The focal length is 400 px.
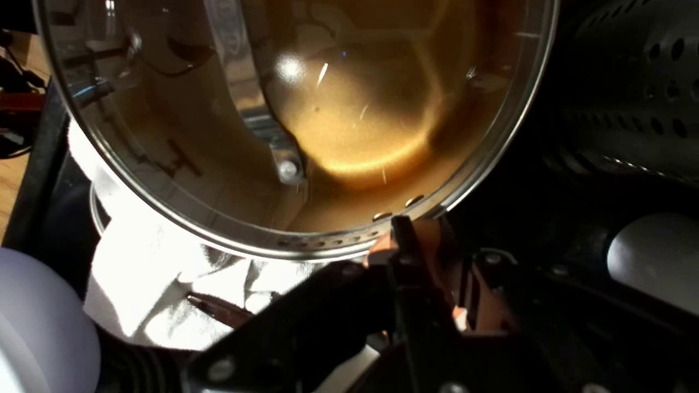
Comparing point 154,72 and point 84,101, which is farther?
point 154,72

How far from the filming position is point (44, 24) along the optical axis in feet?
0.589

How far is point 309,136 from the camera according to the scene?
293 millimetres

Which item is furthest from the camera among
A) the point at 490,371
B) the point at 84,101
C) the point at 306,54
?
the point at 306,54

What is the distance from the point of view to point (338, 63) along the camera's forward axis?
27.8 centimetres

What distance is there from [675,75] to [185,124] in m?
0.248

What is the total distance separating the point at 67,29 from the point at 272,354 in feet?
0.627

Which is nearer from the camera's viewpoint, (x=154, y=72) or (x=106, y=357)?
(x=154, y=72)

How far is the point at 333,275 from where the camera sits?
117 mm

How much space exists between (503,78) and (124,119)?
0.205m

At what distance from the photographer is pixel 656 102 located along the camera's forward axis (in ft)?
0.566

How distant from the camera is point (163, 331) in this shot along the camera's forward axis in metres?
0.323

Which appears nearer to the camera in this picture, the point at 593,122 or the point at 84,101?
the point at 84,101

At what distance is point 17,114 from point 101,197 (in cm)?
24.8

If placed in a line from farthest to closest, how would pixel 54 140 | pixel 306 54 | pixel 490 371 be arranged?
1. pixel 54 140
2. pixel 306 54
3. pixel 490 371

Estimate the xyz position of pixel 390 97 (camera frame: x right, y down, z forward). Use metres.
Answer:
(0.026, -0.070, 0.279)

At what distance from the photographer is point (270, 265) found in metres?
0.315

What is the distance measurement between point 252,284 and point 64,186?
0.203 meters

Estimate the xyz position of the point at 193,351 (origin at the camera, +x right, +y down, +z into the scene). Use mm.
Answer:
(-151, 147, 381)

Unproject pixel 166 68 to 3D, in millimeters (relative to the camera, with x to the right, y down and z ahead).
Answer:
(-109, -76, 236)

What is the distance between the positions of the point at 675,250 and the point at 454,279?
25.7 centimetres

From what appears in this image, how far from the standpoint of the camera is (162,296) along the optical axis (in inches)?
12.04

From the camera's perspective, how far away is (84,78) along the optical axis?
0.198 meters
